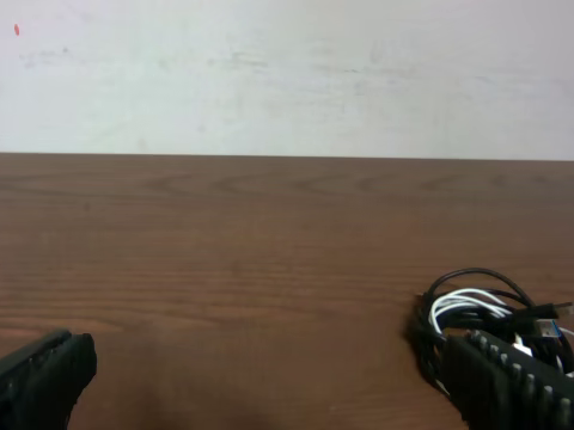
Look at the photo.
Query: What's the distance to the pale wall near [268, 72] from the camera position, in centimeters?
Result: The pale wall near [268, 72] sits about 55.0 centimeters away.
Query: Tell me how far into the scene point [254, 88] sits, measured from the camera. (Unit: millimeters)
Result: Roughly 557 millimeters.
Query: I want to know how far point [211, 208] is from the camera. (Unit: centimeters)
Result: 46.7 centimeters from the camera.
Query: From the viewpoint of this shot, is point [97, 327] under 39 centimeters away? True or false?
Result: true
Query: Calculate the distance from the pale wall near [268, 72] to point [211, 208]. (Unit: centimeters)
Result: Roughly 22.2 centimeters.
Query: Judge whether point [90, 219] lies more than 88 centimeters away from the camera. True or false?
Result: false
